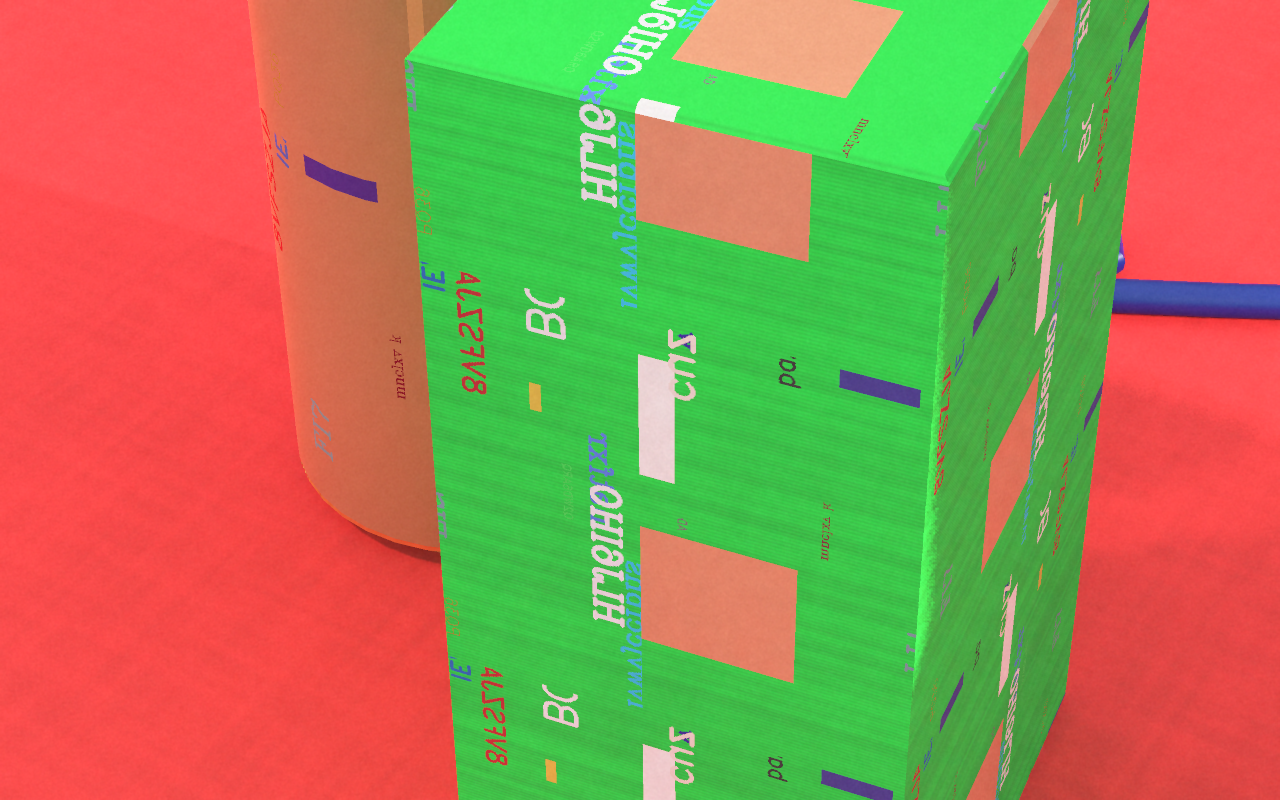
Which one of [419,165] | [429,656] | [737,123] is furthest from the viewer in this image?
[429,656]

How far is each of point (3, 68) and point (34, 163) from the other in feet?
0.122

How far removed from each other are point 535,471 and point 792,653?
0.038 m

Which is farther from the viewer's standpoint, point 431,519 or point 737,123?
point 431,519

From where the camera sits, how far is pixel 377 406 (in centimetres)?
46.5

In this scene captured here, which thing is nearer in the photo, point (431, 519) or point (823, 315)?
point (823, 315)

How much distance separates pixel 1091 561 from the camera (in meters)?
0.484

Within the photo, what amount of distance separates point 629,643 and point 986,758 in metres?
0.071

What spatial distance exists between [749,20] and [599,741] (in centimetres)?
10.4

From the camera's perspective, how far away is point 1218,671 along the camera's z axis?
46.4cm

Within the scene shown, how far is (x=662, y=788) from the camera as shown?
37.4 centimetres

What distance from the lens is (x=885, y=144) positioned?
301 millimetres

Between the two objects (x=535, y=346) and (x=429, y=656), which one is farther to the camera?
(x=429, y=656)

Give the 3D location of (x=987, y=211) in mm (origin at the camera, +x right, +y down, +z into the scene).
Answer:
(39, -21, 316)

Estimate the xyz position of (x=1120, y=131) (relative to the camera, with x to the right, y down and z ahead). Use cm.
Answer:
(6.4, -3.6, 38.0)

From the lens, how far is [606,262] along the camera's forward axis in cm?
32.2

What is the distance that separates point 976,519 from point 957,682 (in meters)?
0.027

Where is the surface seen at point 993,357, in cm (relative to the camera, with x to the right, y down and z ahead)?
(4.2, -0.5, 33.9)

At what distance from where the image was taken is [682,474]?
13.28 inches

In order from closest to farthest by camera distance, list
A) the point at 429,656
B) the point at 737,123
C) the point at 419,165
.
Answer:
the point at 737,123, the point at 419,165, the point at 429,656

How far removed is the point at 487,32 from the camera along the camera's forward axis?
0.318 metres

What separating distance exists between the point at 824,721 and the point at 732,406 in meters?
0.048

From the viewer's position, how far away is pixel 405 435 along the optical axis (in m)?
0.467
